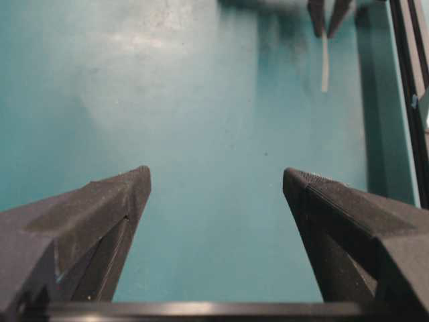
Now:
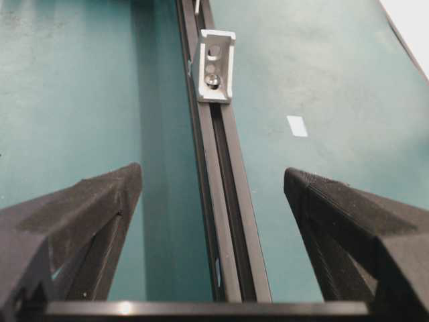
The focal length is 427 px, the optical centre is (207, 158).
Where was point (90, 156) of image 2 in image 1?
[328, 162]
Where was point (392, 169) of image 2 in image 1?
out of view
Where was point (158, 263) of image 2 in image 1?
hidden
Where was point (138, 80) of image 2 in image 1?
[362, 102]
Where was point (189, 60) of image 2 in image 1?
[414, 94]
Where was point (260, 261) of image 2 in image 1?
out of view
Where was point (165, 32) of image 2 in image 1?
[383, 60]
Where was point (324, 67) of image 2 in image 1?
out of view
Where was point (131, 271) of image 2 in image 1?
hidden
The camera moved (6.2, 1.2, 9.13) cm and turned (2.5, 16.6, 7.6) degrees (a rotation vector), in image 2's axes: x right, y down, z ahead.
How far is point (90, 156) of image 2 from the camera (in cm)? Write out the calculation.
In image 1: (328, 162)
Lens distortion: small
Corrected for the turn = (328, 162) rotated by (-2.5, -16.6, -7.6) degrees = (202, 173)
Shift in x = 202 - 90 = 112 px
Pixels from centre = 202 - 207 = -5 px
Depth = (focal length * move right - pixels from centre * move ahead) / shift = (427 * 6.2 - (-5) * 9.13) / 112 = (2647.4 - (-45.65)) / 112 = 2693.05 / 112 = 24.0 cm
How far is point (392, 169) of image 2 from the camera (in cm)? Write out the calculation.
In image 1: out of view, so can't triangulate
Depth: about 28.3 cm
